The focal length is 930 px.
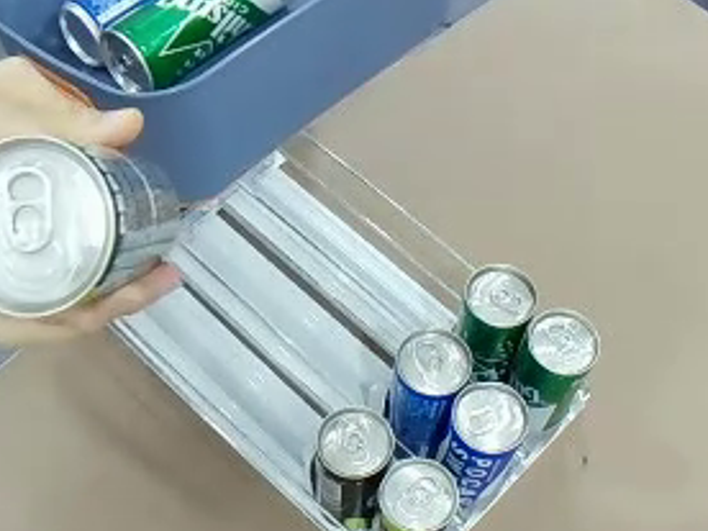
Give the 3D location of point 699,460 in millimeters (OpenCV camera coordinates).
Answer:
(291, 160, 728)

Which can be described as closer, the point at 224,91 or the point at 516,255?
the point at 224,91

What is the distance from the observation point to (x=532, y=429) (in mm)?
686

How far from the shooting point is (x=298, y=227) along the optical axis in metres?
0.83

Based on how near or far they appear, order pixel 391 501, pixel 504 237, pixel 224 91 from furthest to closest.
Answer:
pixel 504 237 > pixel 391 501 > pixel 224 91

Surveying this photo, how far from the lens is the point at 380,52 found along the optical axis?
1.983 ft

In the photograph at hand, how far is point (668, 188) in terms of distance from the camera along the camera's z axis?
883 mm

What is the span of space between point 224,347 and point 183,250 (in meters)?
0.11

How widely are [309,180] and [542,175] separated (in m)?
0.22

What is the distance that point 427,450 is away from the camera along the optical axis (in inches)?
26.40

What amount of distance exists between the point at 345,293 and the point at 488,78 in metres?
0.31

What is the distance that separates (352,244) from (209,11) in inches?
12.00

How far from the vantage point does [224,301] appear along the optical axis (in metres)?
0.78

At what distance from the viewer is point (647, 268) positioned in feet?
2.72

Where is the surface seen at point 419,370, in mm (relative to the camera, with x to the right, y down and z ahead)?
(43, 69, 606)

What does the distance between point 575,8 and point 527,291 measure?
51.0 cm

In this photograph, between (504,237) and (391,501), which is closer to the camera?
(391,501)

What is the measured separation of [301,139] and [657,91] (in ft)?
1.27

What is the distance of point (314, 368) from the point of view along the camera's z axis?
754 millimetres

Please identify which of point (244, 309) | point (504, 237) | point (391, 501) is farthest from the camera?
point (504, 237)

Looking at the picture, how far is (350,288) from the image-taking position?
0.80 metres

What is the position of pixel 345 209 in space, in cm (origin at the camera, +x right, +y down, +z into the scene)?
(-0.9, -5.2, 84.5)
